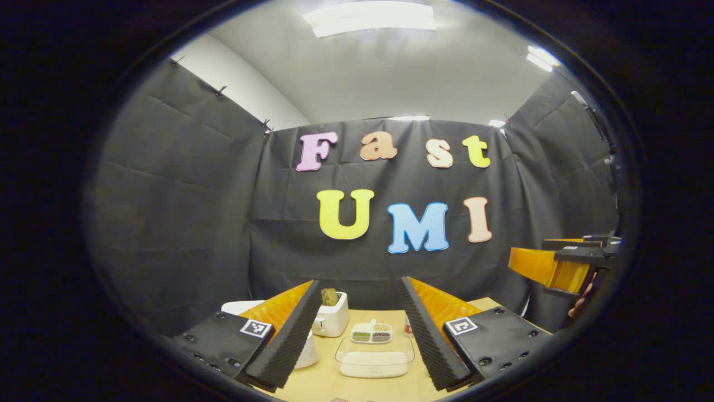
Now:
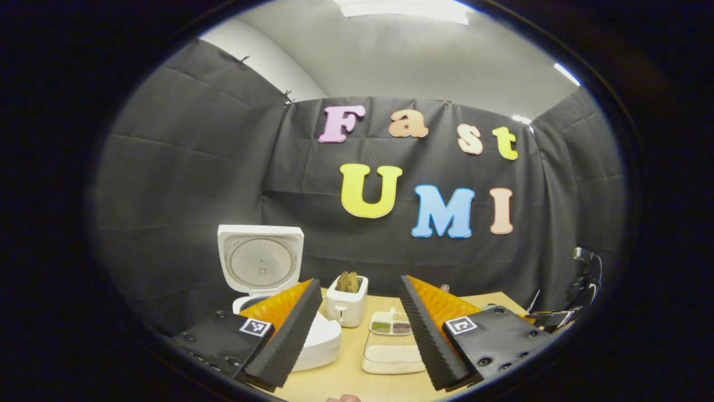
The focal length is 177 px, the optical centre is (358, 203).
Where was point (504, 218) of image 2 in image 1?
[481, 226]
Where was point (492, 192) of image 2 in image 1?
[466, 202]
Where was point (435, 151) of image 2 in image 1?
[405, 170]
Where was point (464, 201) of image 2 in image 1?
[437, 215]
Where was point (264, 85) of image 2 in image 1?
[244, 117]
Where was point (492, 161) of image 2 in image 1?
[463, 171]
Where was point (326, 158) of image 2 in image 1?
[303, 186]
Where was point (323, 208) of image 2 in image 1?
[305, 233]
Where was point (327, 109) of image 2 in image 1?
[302, 138]
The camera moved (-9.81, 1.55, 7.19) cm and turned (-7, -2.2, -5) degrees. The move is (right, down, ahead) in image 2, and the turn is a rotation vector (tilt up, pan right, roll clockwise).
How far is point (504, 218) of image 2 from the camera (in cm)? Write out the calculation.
Match in image 1: (481, 226)
Lens distortion: too large to triangulate
Estimated depth ≈ 76.4 cm
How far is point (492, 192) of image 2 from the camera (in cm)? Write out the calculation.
Match in image 1: (466, 202)
Lens distortion: too large to triangulate
Estimated depth ≈ 80.3 cm
